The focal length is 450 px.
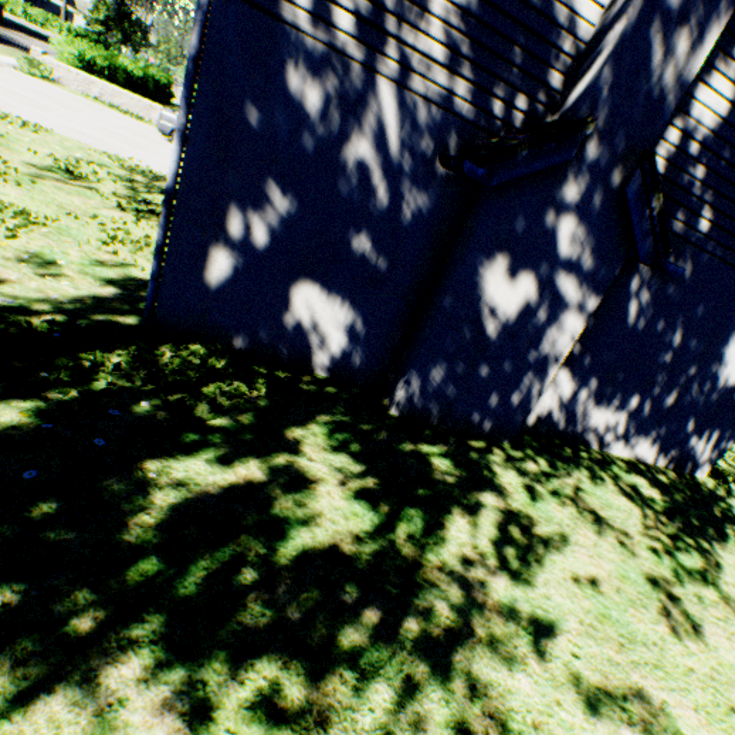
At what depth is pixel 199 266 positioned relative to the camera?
555 cm

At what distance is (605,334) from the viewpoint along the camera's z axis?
6.72 meters

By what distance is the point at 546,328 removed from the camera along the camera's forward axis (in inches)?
230

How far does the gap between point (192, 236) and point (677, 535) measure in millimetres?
7502

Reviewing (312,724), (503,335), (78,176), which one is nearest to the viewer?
(312,724)

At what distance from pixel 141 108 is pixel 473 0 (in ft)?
77.8

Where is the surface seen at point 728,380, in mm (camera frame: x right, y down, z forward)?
(6356, 251, 7506)

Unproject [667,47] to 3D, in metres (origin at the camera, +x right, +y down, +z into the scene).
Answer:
(3.03, -3.20, 4.56)

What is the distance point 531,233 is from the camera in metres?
5.25

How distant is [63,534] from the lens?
3030 millimetres

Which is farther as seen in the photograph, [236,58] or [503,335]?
[503,335]

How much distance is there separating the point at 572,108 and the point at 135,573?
5859mm

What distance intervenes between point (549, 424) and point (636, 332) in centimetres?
196

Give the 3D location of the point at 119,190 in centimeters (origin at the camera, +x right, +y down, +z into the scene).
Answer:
(-542, -385, 1078)

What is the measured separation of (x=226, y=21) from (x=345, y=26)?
112 cm

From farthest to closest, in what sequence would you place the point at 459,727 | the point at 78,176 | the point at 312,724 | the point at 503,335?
the point at 78,176
the point at 503,335
the point at 459,727
the point at 312,724

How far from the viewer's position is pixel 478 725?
2758mm

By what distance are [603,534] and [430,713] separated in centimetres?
367

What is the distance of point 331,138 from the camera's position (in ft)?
16.8

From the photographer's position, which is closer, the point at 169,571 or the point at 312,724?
the point at 312,724

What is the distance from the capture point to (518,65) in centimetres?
502

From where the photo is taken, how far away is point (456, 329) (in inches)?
224
